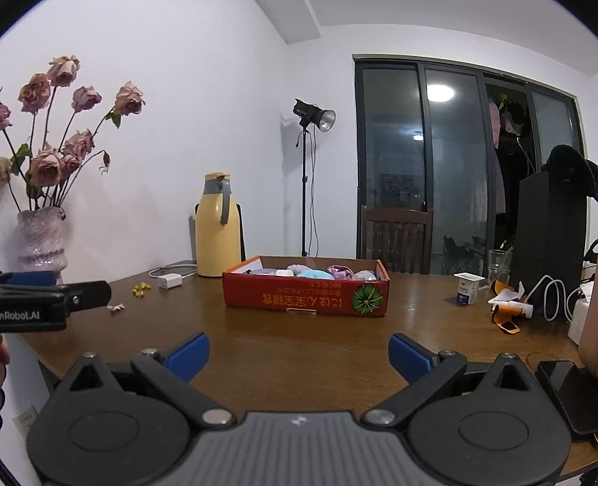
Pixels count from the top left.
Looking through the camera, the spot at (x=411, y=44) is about 166.0 centimeters away.
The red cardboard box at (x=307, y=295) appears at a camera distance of 51.7 centimeters.
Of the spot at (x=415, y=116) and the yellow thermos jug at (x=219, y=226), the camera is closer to the yellow thermos jug at (x=219, y=226).
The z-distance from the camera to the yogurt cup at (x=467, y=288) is 55.1 centimeters.
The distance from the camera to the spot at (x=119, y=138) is 68.2 centimeters.
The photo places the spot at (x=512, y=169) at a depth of 226.3 centimeters.
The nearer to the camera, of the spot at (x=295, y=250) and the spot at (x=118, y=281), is the spot at (x=118, y=281).
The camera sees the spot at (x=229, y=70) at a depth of 122.1 centimeters.
